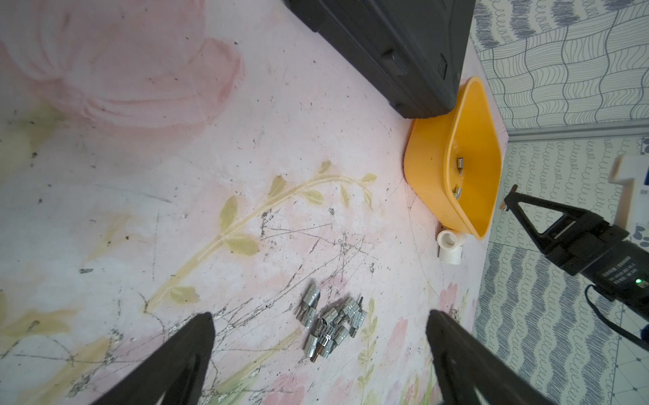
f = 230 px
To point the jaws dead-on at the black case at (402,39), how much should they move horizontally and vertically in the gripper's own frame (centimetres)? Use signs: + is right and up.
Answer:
[6.8, 11.2]
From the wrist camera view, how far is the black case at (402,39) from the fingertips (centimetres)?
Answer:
20.8
